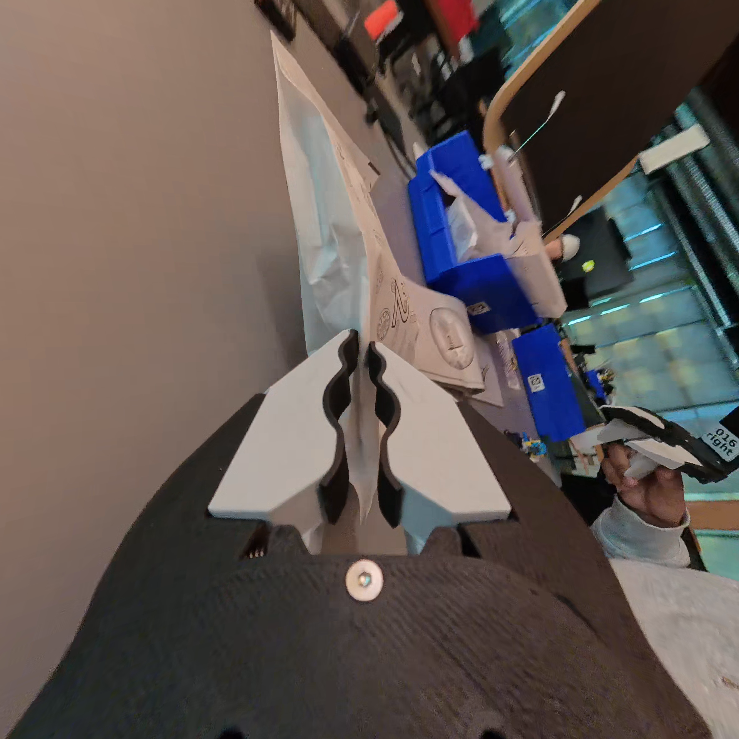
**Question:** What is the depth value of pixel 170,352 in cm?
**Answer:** 14.1 cm

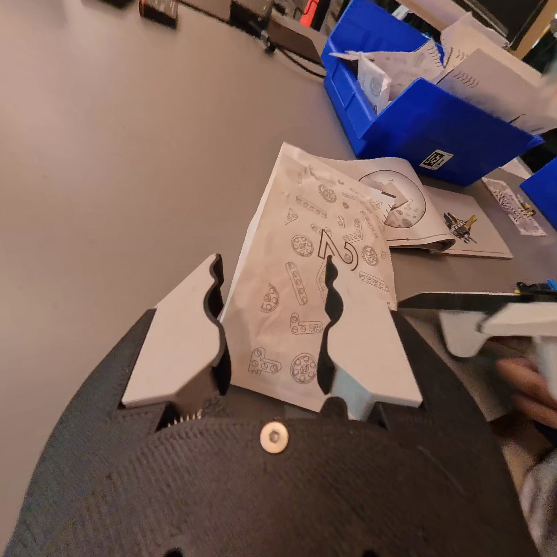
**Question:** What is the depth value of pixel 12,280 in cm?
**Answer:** 12.5 cm

